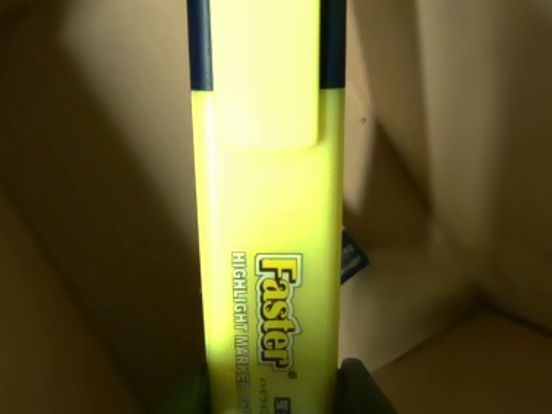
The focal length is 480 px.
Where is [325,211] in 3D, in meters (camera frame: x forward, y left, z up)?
(0.071, -0.007, -0.001)

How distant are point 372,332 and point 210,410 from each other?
0.114 meters

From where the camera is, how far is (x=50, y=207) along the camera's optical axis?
0.563 ft

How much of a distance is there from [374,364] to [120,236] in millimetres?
106

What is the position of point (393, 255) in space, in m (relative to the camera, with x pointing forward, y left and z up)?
(0.178, -0.044, -0.018)

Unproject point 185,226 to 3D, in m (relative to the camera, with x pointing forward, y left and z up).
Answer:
(0.174, 0.033, -0.007)

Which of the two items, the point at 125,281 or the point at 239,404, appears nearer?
the point at 239,404

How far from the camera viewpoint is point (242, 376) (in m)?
0.075

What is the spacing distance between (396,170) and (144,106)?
3.75 inches

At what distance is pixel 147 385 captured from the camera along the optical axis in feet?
0.570

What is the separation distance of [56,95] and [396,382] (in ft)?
0.520

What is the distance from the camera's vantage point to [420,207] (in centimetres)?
17.8

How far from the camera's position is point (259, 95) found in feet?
0.223

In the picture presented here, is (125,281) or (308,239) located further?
(125,281)

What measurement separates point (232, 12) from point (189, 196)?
114mm

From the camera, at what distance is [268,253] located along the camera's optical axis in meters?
0.073

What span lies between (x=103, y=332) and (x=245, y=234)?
12.5cm

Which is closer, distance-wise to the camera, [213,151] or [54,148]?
[213,151]

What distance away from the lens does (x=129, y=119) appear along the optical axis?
0.568ft

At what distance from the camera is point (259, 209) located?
0.071 m

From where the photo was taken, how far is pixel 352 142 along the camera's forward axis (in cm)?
17.6
